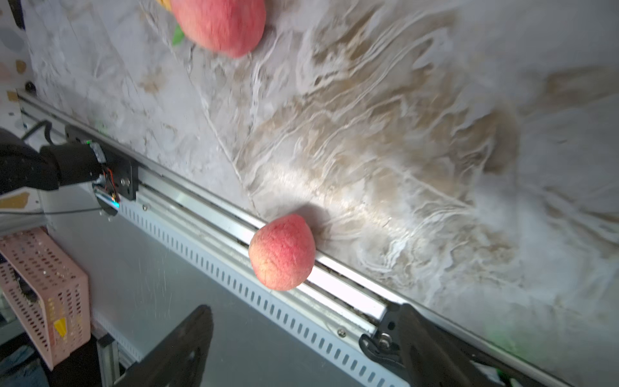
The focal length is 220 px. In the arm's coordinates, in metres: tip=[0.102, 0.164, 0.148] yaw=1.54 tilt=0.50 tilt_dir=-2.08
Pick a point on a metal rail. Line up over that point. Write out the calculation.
Metal rail: at (345, 292)
Spot straight below the gripper: (367, 215)
Gap right in the picture ≈ -0.018 m
Gap up in the picture ≈ -0.090 m
Picture right, in the arm's axes = (cos(yaw), sin(yaw)) = (cos(1.54), sin(1.54)) = (0.031, 1.000)
Picture up, in the arm's axes = (-sin(yaw), cos(yaw)) = (-1.000, 0.031)
Move = gap right × picture right + gap up × picture up = -0.018 × (0.031, 1.000) + (-0.090) × (-1.000, 0.031) = (0.089, -0.021) m
Goal = tip + move = (0.102, 0.164) + (0.089, -0.021) = (0.191, 0.143) m
Length of the move = √(0.089² + (-0.021)²) = 0.091 m
Lined up already (within 0.02 m)? 0.091 ≥ 0.02, so no
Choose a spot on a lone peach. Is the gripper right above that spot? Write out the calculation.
Lone peach: at (283, 253)
Spot straight below the gripper: (367, 215)
Gap right in the picture ≈ -0.062 m
Gap up in the picture ≈ -0.026 m
Picture right, in the arm's axes = (cos(yaw), sin(yaw)) = (cos(1.54), sin(1.54)) = (0.031, 1.000)
Picture up, in the arm's axes = (-sin(yaw), cos(yaw)) = (-1.000, 0.031)
Move = gap right × picture right + gap up × picture up = -0.062 × (0.031, 1.000) + (-0.026) × (-1.000, 0.031) = (0.024, -0.063) m
Goal = tip + move = (0.102, 0.164) + (0.024, -0.063) = (0.126, 0.101) m
Length of the move = √(0.024² + (-0.063)²) = 0.067 m
Lined up (within 0.02 m)? 0.067 ≥ 0.02, so no
